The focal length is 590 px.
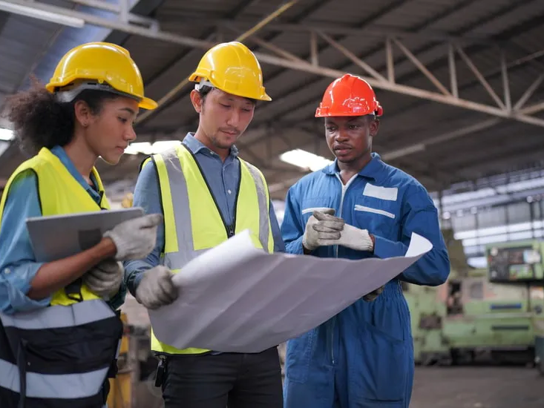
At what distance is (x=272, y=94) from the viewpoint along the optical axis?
10.3m

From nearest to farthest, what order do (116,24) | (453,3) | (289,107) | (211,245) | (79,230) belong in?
(79,230), (211,245), (116,24), (453,3), (289,107)

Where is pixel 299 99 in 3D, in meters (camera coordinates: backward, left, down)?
(-10.62, -0.50, -1.90)

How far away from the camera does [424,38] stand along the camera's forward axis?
853 cm

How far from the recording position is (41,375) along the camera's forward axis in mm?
1319

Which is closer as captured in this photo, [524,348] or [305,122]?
[524,348]

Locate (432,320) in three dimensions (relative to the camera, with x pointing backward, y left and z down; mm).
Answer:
(-9507, -2595, 1892)

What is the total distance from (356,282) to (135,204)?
0.66m

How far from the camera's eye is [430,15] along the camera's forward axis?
8.10 m

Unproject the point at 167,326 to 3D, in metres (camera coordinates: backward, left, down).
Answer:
(-1.51, 0.27, 0.31)

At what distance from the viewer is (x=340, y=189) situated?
7.70 feet

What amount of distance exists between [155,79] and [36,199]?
7706 mm

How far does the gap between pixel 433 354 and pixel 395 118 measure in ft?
15.1

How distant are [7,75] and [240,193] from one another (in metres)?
7.20

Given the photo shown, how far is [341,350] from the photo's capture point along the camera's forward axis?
2.13 m

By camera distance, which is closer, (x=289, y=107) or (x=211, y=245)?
(x=211, y=245)

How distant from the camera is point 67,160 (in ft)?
4.94

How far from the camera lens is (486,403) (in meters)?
5.99

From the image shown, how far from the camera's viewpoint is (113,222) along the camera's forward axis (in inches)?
53.0

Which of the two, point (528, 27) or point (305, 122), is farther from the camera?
point (305, 122)

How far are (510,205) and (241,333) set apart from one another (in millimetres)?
18080

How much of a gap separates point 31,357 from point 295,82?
8.89 metres

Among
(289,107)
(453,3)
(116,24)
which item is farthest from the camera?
(289,107)
